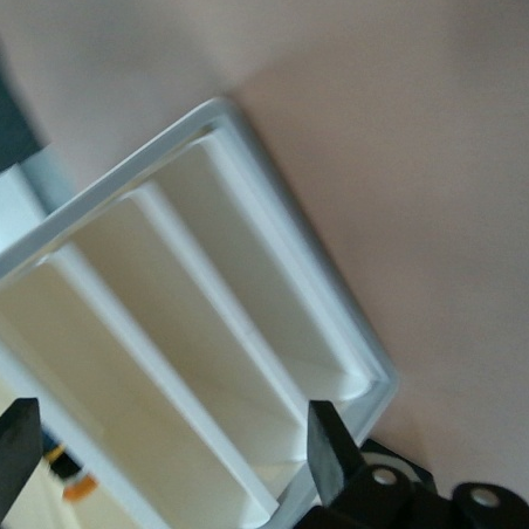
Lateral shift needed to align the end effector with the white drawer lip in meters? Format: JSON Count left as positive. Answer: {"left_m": -0.021}
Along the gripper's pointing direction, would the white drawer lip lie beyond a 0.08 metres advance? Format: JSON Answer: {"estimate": true}
